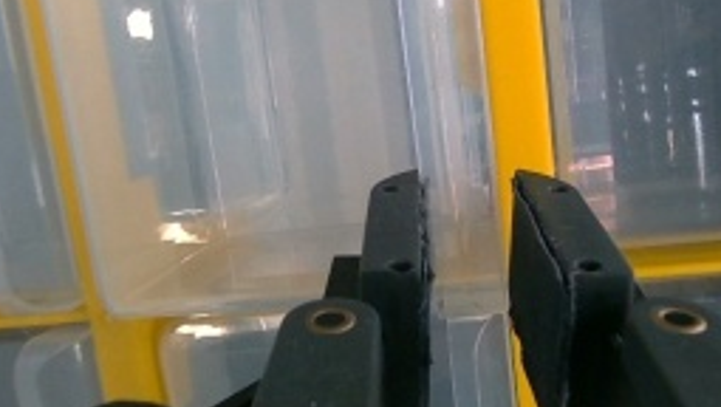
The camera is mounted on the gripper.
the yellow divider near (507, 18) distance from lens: 10.0 cm.
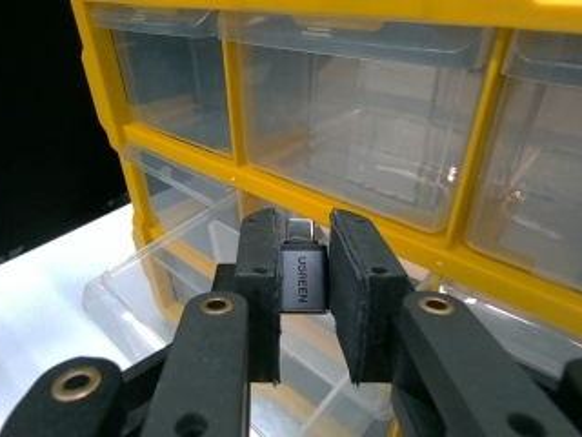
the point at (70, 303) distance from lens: 43.1 cm.
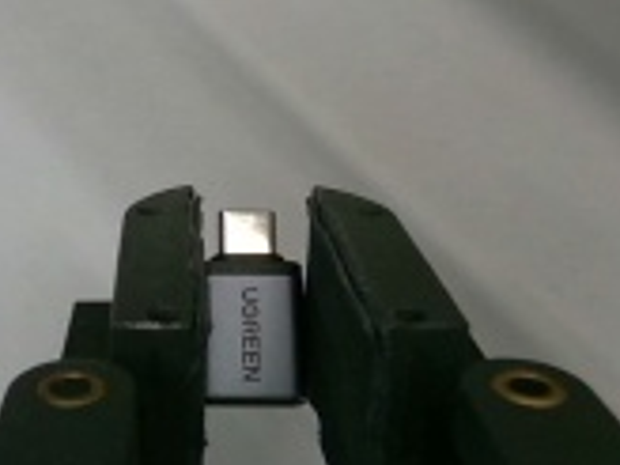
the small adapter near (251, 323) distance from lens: 8.8 cm.
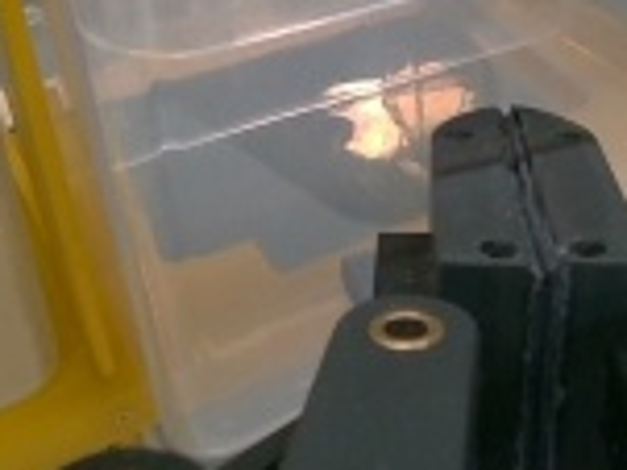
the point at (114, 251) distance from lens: 11.8 cm.
